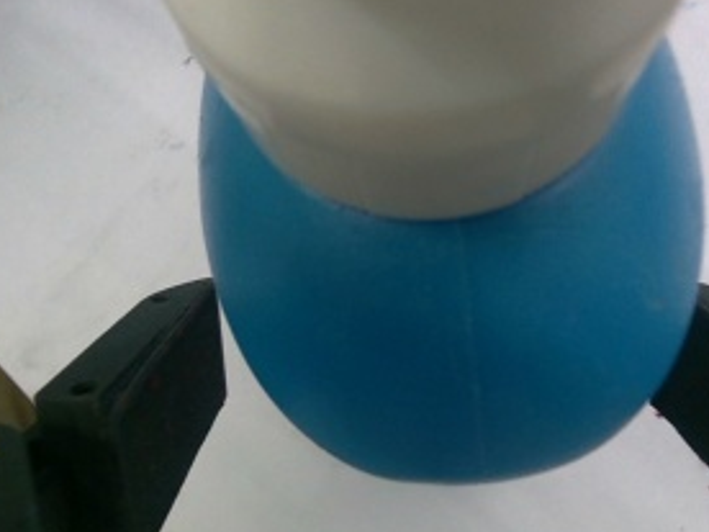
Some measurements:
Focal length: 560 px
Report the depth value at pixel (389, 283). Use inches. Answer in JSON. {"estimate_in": 1.8}
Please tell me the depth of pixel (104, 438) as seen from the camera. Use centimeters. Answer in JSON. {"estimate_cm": 6.3}
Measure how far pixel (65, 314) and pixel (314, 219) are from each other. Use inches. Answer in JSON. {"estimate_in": 9.0}
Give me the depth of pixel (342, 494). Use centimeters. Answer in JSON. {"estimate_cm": 19.9}
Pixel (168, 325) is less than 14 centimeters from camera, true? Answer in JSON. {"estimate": true}
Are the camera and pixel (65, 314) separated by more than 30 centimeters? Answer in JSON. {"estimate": false}
